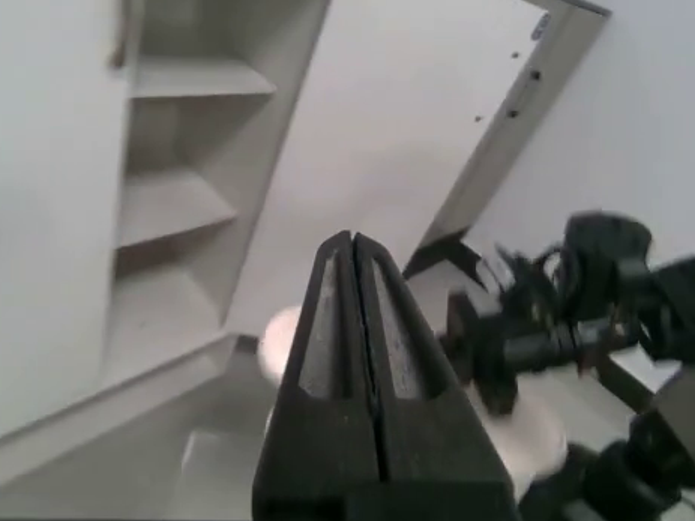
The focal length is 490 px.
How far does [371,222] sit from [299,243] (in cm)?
9.8

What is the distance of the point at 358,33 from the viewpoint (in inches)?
19.90

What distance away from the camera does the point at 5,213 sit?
355 millimetres

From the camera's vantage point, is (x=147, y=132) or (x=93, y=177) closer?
(x=93, y=177)

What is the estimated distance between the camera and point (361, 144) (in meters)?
0.571

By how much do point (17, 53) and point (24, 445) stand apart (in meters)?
0.419

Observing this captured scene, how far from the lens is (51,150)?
0.362 m

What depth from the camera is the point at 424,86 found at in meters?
0.543

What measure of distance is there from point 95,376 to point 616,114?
1312 mm

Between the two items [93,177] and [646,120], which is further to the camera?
[646,120]

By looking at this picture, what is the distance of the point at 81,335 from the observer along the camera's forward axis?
0.486 metres

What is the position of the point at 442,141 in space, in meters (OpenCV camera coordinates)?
(0.108, -0.138, 0.580)

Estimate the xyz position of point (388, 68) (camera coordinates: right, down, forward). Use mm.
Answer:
(41, -205, 529)

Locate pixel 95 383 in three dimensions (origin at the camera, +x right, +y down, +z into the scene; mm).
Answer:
(-294, 143, 540)

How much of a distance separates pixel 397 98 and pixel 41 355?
0.457 meters

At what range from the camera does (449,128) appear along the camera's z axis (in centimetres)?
57.3

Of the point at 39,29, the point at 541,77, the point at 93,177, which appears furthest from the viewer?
the point at 541,77

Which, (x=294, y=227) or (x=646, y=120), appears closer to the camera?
(x=294, y=227)

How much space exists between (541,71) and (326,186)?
853mm

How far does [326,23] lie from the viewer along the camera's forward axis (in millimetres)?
499

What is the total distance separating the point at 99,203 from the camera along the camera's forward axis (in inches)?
16.58

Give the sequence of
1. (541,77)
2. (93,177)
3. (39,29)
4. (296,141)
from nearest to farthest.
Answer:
(39,29) < (93,177) < (296,141) < (541,77)

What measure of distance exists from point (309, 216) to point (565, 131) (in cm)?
102.0
